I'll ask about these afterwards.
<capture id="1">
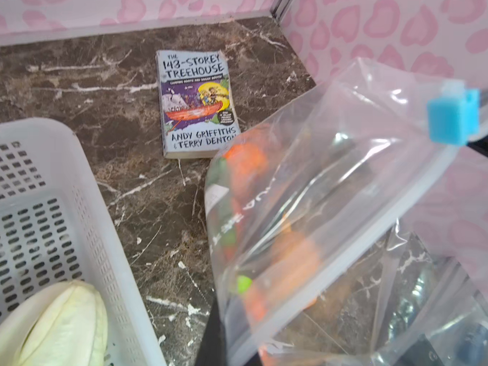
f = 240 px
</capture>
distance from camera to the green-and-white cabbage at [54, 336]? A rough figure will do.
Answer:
approx. 20 cm
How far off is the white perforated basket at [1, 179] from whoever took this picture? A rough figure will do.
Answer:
approx. 24 cm
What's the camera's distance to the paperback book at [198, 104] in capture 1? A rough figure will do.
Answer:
approx. 41 cm
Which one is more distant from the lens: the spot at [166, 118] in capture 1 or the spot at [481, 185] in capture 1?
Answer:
the spot at [481, 185] in capture 1
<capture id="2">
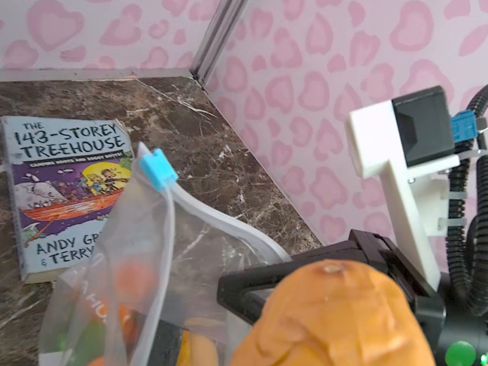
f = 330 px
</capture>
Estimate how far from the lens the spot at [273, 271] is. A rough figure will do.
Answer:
approx. 17 cm
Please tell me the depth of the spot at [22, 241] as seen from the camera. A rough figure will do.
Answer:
approx. 38 cm
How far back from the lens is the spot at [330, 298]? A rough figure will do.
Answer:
approx. 7 cm
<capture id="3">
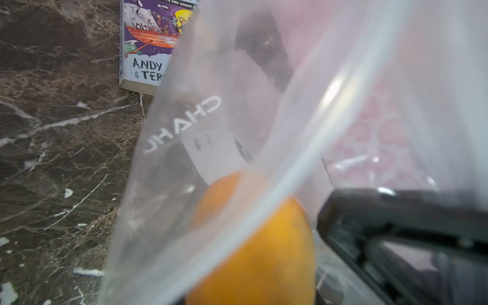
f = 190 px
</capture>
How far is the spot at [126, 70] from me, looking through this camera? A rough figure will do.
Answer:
approx. 23 cm
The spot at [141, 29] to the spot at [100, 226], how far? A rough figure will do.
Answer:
approx. 23 cm
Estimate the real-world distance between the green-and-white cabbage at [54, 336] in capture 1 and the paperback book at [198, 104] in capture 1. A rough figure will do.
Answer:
approx. 34 cm
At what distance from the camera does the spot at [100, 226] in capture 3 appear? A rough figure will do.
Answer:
approx. 20 cm
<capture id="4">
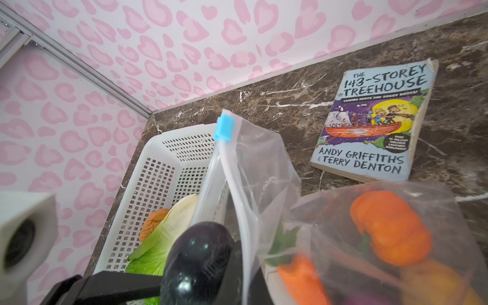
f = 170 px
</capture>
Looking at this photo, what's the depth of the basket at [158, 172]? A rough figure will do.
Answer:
approx. 44 cm
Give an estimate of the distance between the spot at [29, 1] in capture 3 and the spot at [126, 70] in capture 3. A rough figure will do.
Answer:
approx. 11 cm
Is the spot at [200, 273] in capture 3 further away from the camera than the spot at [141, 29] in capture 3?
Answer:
no
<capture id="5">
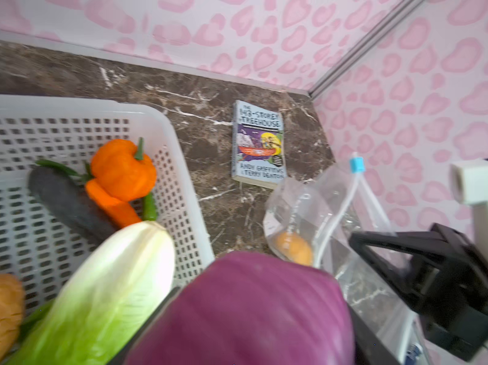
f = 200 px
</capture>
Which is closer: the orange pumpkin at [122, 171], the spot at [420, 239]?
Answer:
the spot at [420, 239]
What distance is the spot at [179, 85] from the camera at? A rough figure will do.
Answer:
approx. 46 cm
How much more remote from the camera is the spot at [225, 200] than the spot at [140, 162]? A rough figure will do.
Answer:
approx. 14 cm
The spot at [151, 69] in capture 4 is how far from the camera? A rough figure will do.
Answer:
approx. 58 cm
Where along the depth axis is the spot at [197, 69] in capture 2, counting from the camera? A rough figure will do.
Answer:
approx. 79 cm
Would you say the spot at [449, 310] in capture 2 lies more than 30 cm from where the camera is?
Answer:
no
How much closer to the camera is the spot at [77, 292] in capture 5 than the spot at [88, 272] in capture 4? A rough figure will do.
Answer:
33 cm
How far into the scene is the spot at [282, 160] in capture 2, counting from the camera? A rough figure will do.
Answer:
approx. 75 cm
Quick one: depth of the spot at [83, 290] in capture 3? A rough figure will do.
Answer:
approx. 18 cm
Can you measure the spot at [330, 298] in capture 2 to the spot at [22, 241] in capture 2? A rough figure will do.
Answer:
approx. 39 cm
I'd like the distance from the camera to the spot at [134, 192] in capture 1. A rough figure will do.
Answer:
approx. 35 cm
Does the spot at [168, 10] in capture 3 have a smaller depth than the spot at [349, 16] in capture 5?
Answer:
yes
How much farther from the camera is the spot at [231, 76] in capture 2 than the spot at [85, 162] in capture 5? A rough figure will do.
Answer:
48 cm
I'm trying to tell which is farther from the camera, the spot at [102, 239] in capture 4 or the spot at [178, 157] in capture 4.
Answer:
the spot at [102, 239] in capture 4
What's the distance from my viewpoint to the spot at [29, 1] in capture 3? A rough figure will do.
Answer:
approx. 20 cm
